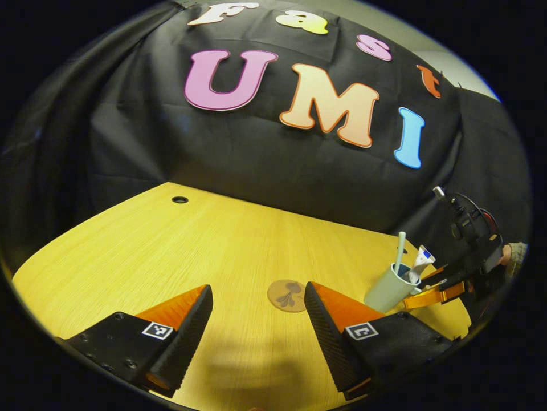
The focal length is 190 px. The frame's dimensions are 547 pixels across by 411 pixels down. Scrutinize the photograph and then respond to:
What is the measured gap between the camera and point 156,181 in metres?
0.58

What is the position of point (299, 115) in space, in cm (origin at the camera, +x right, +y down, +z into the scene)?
(9.0, -33.2, 52.6)

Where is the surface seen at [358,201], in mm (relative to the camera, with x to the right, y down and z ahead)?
(330, -19, 659)

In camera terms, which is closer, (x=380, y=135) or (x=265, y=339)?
(x=265, y=339)

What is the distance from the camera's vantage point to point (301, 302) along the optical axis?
265 millimetres

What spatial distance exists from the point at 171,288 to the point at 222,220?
275 millimetres

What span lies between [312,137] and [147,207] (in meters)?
0.56

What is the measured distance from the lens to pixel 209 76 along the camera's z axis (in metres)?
0.43

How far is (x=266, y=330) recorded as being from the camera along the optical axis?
0.20 meters

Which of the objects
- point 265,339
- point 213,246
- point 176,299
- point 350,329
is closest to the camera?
point 350,329

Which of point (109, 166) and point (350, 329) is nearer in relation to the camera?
point (350, 329)

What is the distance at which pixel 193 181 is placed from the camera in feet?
2.00

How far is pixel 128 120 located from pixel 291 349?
0.83 meters

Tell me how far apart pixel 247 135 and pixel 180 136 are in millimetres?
232

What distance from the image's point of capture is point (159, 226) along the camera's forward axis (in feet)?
1.16

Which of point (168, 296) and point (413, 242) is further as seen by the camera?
point (413, 242)

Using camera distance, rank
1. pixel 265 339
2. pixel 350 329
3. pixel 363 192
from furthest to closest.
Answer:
pixel 363 192, pixel 265 339, pixel 350 329

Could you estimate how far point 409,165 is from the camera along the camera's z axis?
595 mm

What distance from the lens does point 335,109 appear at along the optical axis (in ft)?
1.71

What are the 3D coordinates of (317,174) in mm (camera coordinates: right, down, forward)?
(154, -120, 613)

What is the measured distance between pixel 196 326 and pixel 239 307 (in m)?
0.17

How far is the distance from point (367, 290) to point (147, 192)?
701mm

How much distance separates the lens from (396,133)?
552 mm
